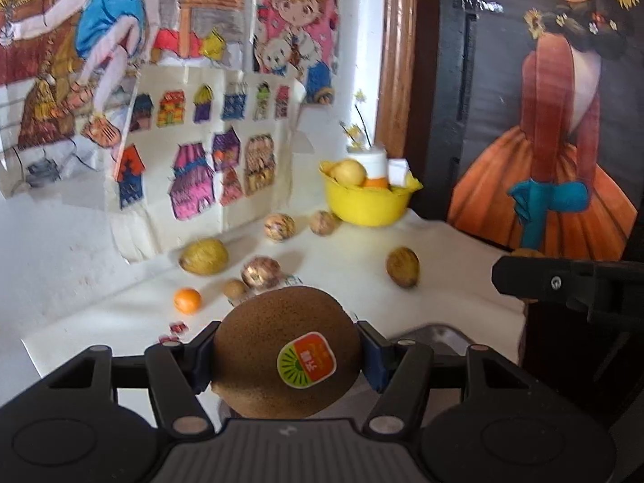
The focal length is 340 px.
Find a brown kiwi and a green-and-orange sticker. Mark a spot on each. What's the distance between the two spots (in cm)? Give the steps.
Brown kiwi: pixel (251, 338), depth ≈ 11.2 cm
Green-and-orange sticker: pixel (306, 360), depth ≈ 10.7 cm
Gap across the image ≈ 2.0 cm
Depth gap = 11.2 − 10.7 = 0.5 cm
Distance = √(gap across the image² + depth gap²) = √(2.0² + 0.5²) = 2.1 cm
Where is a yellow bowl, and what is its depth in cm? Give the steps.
Pixel: (361, 206)
Edge pixels: (325, 190), (409, 202)
Size in pixels = √((409 − 325)² + (202 − 190)²) = 85 px
Real size ≈ 16.9 cm
Depth = focal length × real size / size in pixels = 340 × 16.9 / 85 = 67.6 cm
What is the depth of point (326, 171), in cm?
67.3
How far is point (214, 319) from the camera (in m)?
0.405
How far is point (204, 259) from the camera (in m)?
0.460
